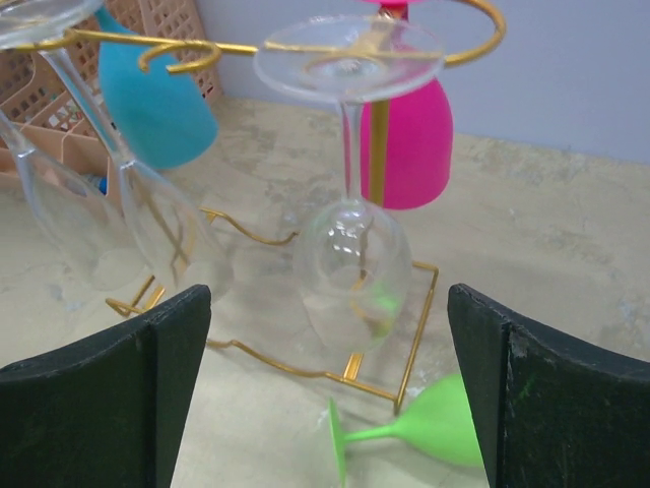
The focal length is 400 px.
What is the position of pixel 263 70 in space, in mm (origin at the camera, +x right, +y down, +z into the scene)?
(-24, -64, 141)

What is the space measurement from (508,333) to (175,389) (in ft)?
0.306

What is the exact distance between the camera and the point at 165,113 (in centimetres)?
34.1

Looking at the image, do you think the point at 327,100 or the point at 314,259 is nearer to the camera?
the point at 327,100

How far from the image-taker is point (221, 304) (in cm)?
48.2

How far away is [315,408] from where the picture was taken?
1.326 feet

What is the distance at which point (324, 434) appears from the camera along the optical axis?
38.9 centimetres

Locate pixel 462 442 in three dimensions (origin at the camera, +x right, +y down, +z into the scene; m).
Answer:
(0.105, 0.156, 0.318)

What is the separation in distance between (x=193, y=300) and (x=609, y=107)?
0.609m

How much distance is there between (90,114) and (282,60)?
0.443 ft

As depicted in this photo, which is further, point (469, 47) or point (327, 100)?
point (469, 47)

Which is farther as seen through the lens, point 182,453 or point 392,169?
point 182,453

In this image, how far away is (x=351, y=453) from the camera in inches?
14.87

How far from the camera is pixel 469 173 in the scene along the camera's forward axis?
57.6cm

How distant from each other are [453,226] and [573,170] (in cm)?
20.6

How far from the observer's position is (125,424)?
0.088 metres

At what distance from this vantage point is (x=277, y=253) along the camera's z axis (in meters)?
0.519
